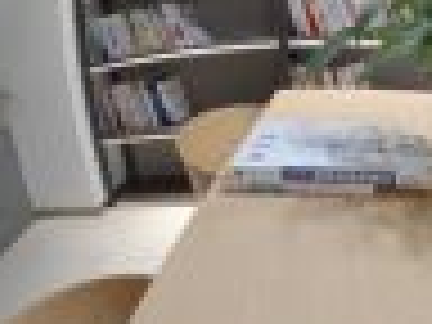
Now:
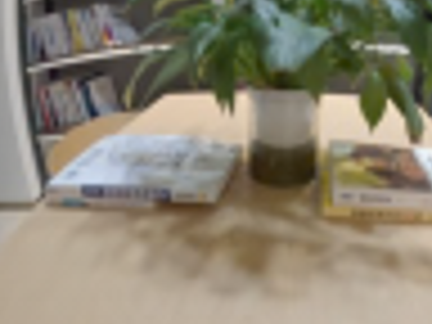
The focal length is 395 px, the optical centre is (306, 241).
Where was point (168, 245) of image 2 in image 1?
[418, 229]
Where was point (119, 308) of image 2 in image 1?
[412, 294]
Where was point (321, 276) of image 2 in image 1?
out of view
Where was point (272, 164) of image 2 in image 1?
out of view
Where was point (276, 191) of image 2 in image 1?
out of view
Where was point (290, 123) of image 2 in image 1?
out of view
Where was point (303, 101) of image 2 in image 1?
out of view
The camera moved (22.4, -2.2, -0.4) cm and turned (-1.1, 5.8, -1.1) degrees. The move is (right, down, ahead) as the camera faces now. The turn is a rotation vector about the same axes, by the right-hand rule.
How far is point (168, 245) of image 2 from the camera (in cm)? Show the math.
Match in image 1: (418, 229)
Lens distortion: too large to triangulate
Depth by eye ≈ 40.7 cm
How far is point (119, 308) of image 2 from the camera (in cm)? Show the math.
Match in image 1: (412, 294)
Lens distortion: too large to triangulate
Depth by eye ≈ 32.6 cm
